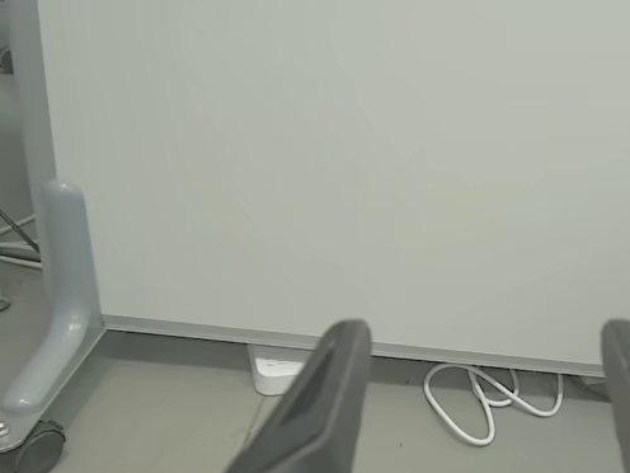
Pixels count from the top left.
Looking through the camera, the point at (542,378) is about 852mm away.
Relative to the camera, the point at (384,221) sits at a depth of 711mm.
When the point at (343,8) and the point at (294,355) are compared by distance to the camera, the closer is the point at (343,8).
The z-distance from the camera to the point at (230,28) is 646mm.
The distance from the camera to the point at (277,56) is 649mm.
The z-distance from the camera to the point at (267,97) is 670mm.
